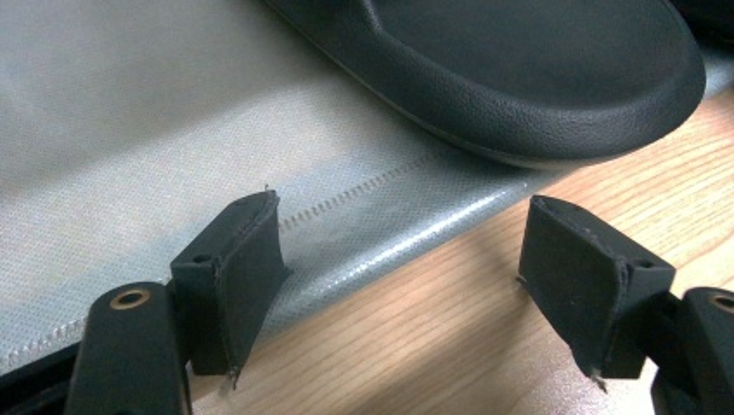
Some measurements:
**Question:** Does the surface at <385, 130> or the surface at <399, 256> sit farther from the camera? Reply in plain English.
**Answer:** From the camera's viewpoint, the farther of the surface at <385, 130> and the surface at <399, 256> is the surface at <385, 130>.

**Question:** From this vantage point, how far off is the grey mat at <128, 130>? Reply in plain English.
**Answer:** From where the picture was taken, the grey mat at <128, 130> is about 13.2 centimetres away.

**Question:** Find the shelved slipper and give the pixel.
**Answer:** The camera can't see the shelved slipper from here.

**Question:** Figure out whether the surface at <371, 324> or the surface at <700, 108> is nearer the camera. Reply in plain English.
**Answer:** Looking at the surface at <700, 108> and the surface at <371, 324>, what sits nearer the lens is the surface at <371, 324>.

